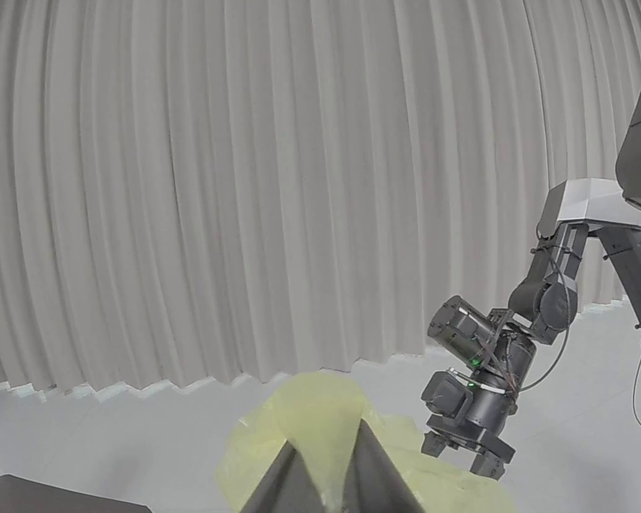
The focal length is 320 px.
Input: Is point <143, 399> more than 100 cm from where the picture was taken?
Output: Yes.
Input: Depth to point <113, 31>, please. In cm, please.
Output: About 112.0 cm.
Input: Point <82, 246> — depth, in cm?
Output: About 127.4 cm.
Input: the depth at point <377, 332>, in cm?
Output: About 149.0 cm.
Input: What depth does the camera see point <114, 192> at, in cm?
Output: About 125.1 cm.
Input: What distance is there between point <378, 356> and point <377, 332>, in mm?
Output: About 132 mm.
